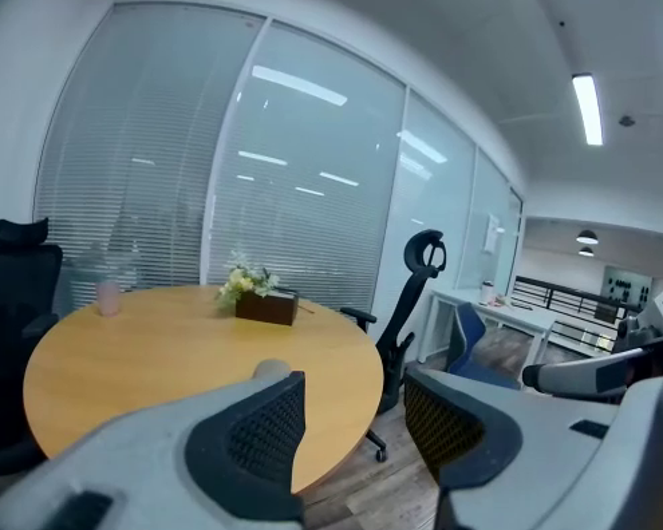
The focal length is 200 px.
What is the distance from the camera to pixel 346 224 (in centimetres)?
123.7

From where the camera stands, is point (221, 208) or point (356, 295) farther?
point (356, 295)

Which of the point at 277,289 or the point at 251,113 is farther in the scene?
the point at 251,113

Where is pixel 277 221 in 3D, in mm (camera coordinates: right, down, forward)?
(-288, -234, 1069)

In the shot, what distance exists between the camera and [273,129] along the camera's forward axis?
0.960 metres

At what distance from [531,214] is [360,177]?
352.0 cm

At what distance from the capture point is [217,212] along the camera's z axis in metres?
0.935

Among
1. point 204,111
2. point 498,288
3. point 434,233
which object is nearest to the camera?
point 434,233

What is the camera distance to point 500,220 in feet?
7.195

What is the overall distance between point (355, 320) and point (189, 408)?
4.327ft

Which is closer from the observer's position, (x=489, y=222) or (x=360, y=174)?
(x=360, y=174)

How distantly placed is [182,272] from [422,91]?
211.0 centimetres

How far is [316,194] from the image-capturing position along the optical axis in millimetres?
1128

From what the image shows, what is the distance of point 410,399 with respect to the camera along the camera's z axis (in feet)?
0.265

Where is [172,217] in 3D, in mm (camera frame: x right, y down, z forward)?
(-776, -234, 852)

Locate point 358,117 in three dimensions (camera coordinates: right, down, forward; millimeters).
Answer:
(155, -950, 1131)

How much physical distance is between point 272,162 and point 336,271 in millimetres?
726

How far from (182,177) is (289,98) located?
0.703 metres

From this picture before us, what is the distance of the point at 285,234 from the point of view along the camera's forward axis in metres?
1.098

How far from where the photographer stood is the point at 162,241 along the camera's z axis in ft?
2.792

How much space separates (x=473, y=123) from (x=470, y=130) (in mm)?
132

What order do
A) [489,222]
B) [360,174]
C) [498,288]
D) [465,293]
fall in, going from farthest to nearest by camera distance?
[498,288]
[489,222]
[465,293]
[360,174]

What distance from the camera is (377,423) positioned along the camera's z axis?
1012mm
